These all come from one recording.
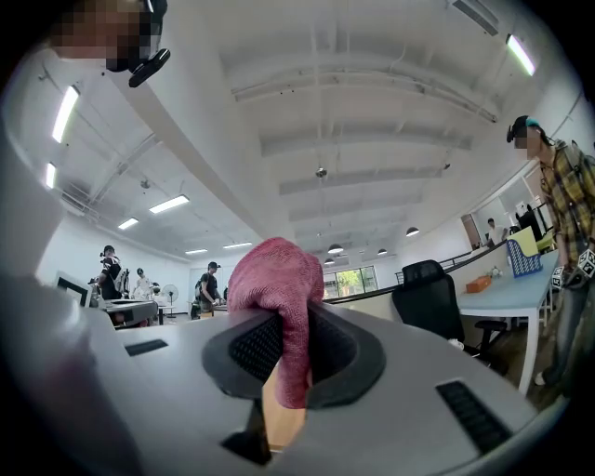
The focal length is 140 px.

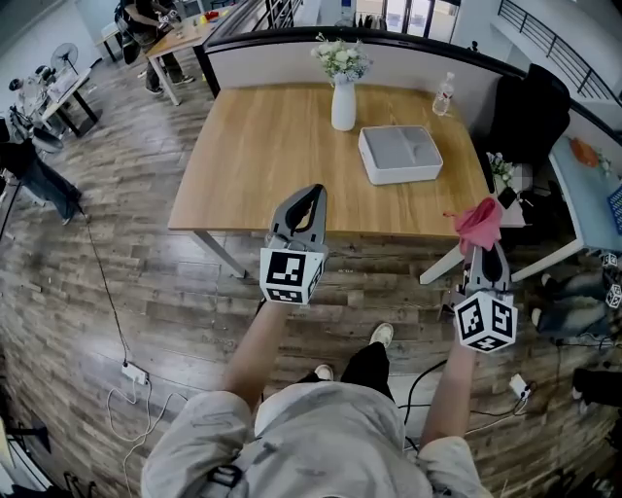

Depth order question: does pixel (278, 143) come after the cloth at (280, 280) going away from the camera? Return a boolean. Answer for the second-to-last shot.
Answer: true
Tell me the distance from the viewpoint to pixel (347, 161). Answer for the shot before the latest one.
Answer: 2.91 m, roughly.
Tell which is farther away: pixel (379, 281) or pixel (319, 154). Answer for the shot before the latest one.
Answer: Pixel (379, 281) is further.
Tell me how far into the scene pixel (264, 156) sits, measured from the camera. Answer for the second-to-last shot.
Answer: Approximately 2.42 m.
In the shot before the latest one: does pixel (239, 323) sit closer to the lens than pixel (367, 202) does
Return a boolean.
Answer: true
